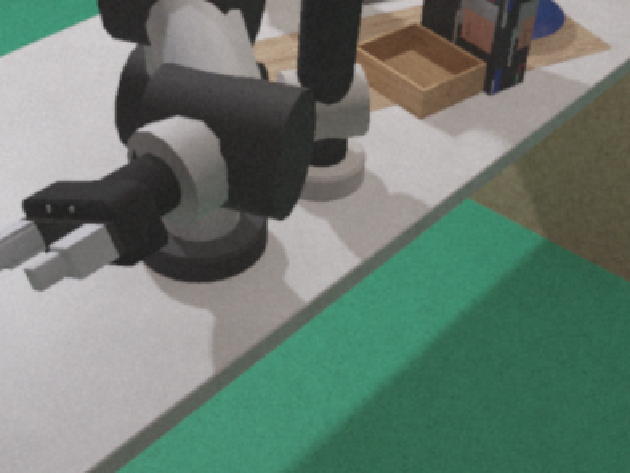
the point at x=236, y=169 → the tray at x=422, y=66 length (inches): 26.5
distance from camera to the tray at x=422, y=66 (inches): 54.6
the point at x=266, y=148 z distance from camera (inches): 30.0
